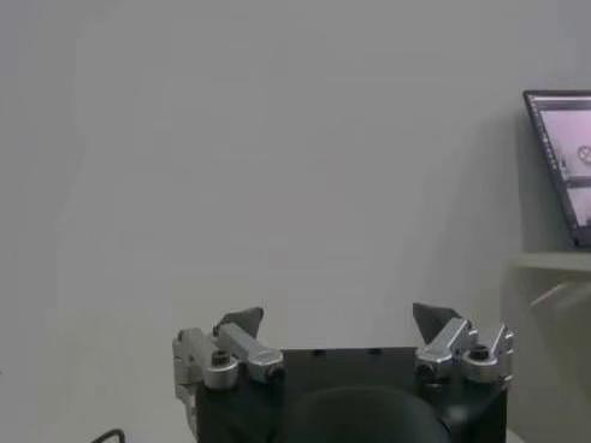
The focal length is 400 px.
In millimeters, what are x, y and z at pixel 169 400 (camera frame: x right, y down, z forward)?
(-165, 236, 537)

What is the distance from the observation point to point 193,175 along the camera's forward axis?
55.2 centimetres

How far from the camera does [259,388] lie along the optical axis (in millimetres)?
145

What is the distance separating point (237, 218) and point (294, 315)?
0.155 meters

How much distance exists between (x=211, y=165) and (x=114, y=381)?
307mm

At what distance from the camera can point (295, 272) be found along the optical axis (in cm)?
55.8

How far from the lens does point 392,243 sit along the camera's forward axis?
0.572 m

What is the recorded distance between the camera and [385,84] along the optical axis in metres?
0.591

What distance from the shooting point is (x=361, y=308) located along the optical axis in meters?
0.562

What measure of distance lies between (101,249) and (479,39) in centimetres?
63.9

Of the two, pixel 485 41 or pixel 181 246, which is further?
pixel 485 41

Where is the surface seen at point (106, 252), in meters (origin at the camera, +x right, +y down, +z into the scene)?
(-0.243, 0.040, 0.538)

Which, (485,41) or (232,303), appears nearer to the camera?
(232,303)

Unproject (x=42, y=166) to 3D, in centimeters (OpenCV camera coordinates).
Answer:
(-31.9, -6.9, 53.4)

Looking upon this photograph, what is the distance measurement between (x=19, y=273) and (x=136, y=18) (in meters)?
0.363

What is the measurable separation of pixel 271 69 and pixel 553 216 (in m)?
0.487

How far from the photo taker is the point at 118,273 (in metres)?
0.538

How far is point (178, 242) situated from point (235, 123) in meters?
0.179

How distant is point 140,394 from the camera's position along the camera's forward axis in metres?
0.535

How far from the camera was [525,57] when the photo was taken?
620 millimetres
